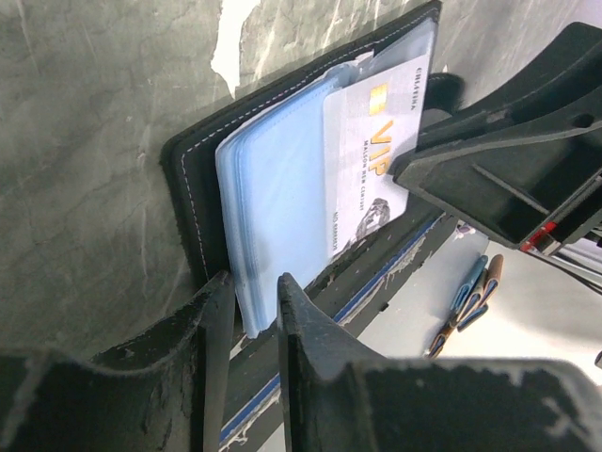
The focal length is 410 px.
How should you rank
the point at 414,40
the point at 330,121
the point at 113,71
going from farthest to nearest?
the point at 414,40
the point at 330,121
the point at 113,71

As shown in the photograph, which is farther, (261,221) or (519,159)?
(519,159)

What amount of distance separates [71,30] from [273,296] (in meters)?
0.119

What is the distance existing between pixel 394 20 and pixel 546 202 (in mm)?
113

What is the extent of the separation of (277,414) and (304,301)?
173 mm

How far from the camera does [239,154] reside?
4.60 inches

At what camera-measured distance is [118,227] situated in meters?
0.106

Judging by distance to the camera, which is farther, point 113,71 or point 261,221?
point 261,221

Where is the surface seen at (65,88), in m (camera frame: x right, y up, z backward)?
(-0.049, 0.029, -0.081)

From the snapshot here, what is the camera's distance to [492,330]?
0.868m

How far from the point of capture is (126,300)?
0.120 metres

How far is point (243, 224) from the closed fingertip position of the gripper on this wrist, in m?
0.025

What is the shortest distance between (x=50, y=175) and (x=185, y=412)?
2.33 inches

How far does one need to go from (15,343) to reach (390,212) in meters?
0.172

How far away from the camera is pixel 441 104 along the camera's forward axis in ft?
0.875

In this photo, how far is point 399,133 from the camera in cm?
18.5

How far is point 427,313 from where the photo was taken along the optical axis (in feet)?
1.899

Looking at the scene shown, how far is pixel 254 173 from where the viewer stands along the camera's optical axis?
126 mm

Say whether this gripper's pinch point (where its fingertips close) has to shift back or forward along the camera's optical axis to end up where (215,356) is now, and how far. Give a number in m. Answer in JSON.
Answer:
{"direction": "back", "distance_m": 0.046}

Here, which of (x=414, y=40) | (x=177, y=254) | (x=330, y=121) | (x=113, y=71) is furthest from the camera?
(x=414, y=40)

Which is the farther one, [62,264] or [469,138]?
[469,138]

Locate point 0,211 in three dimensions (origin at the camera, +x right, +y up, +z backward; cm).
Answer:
(-6.3, 0.3, -8.0)

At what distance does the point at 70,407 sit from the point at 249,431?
0.216 meters

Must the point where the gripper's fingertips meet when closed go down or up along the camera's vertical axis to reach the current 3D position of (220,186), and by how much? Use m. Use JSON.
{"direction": "up", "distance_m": 0.030}

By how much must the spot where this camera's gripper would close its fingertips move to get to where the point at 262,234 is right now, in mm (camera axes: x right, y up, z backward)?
(4, 15, 4)

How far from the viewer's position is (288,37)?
0.129 m

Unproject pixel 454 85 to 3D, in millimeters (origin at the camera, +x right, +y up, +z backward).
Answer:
(100, 92, -273)
